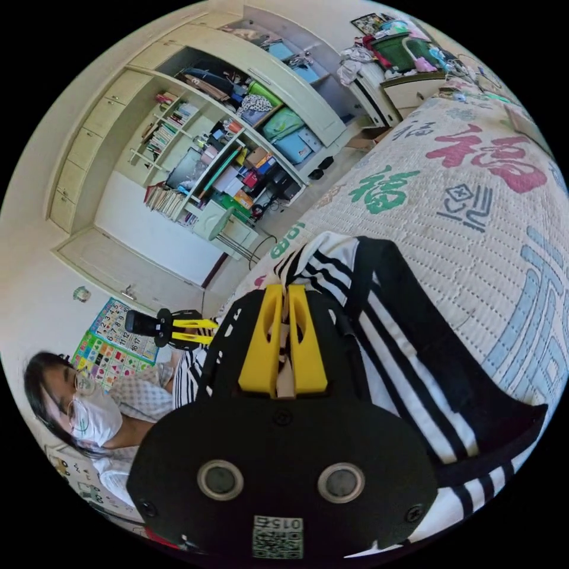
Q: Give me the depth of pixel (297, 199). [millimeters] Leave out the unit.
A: 1583
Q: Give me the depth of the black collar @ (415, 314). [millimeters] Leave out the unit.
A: 97
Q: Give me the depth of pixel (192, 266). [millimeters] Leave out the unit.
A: 2386
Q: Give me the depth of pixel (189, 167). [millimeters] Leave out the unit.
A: 1450
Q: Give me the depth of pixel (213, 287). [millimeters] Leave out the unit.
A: 2290
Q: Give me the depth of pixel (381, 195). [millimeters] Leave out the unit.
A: 189
